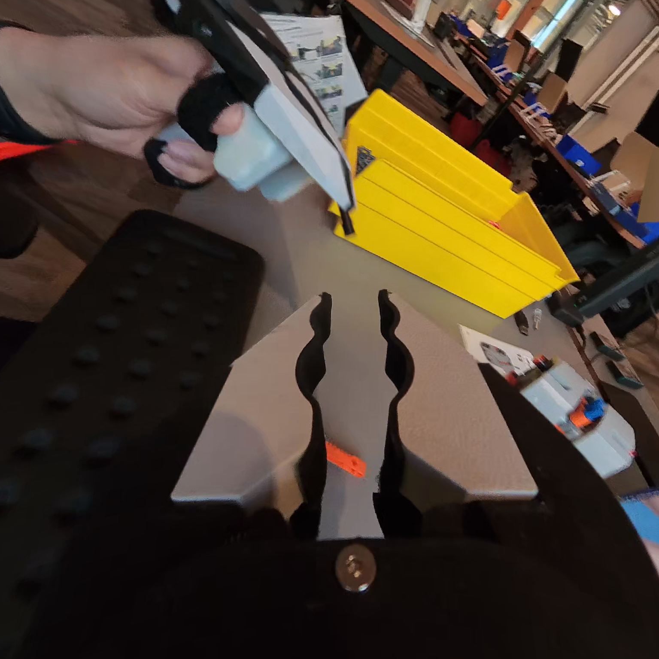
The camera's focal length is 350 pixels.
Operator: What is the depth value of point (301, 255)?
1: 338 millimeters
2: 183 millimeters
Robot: 1: 338 millimeters
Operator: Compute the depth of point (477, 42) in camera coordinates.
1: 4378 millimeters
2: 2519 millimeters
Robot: 1: 4378 millimeters
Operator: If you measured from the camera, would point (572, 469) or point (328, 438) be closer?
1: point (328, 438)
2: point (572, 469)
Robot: 2: point (572, 469)
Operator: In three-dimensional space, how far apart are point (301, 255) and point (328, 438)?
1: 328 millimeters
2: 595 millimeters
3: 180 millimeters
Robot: 3: 180 millimeters
